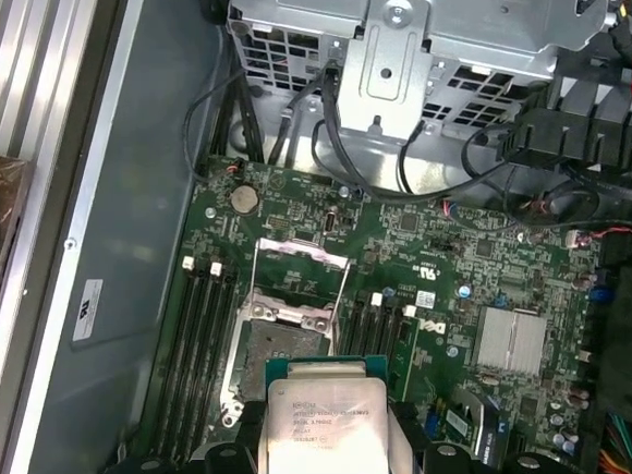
please estimate depth for the spot at (348, 427)
I need it in centimeters. Number only. 15.1
Distance of the spot at (118, 56) relative to the cpu cover @ (305, 251) in centimeters? Number only. 18.2
camera to the cpu cover @ (305, 251) distance pls
I need it in centimeters. Number only. 32.1
Looking at this photo, what's the depth of the spot at (620, 470) in centimeters? Number only. 27.3
What is the depth value of the spot at (221, 379) in centimeters? Number only. 31.0
